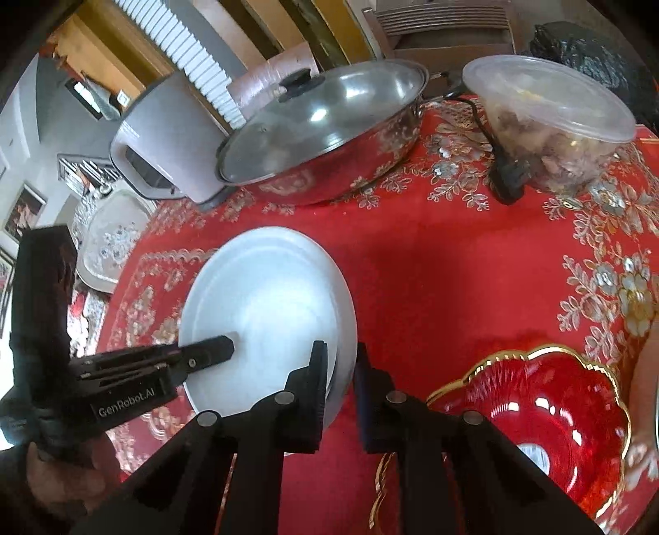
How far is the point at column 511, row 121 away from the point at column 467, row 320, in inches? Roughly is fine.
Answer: Somewhere around 6 inches.
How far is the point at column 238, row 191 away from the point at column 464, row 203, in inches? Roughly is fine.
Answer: Somewhere around 13 inches.
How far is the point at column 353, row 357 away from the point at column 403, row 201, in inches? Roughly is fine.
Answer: Somewhere around 7 inches.
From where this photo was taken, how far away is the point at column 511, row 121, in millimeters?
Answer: It's about 130 millimeters away.
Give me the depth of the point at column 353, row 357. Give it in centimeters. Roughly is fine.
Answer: It's about 10 centimeters away.
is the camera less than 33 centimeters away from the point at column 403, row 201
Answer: yes
